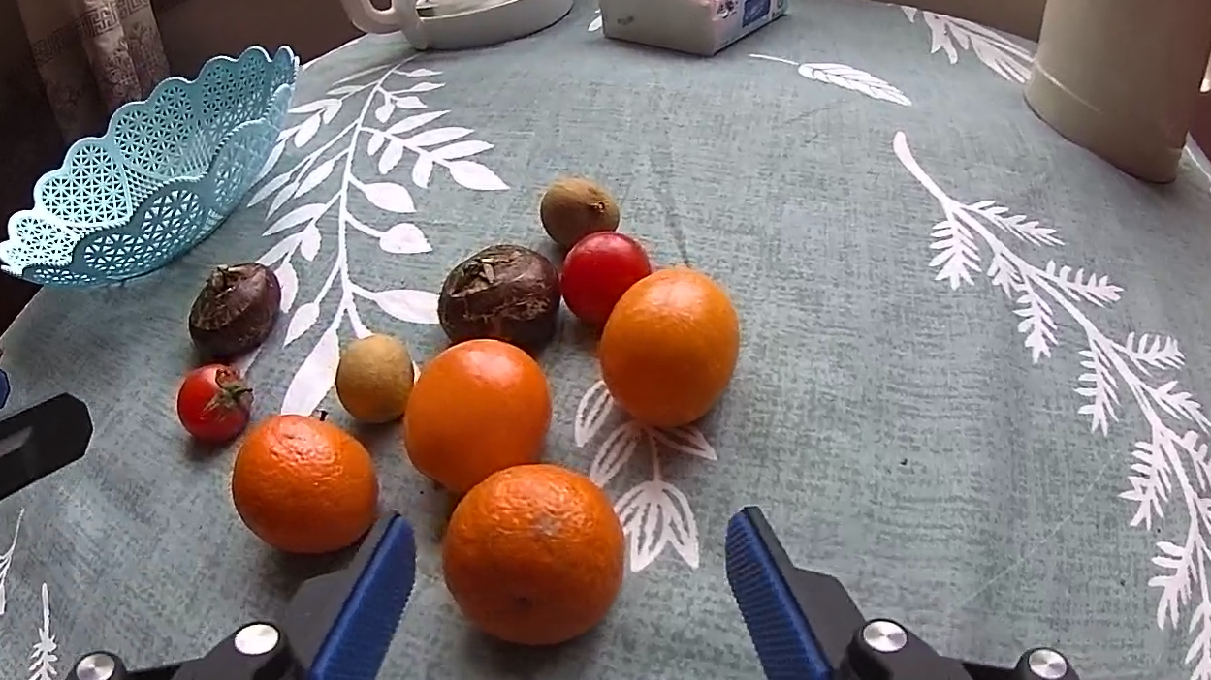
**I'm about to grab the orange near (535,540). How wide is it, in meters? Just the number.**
0.038

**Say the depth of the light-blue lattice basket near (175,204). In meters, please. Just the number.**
0.219

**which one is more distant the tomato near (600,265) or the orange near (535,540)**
tomato

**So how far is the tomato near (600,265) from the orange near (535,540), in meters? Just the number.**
0.097

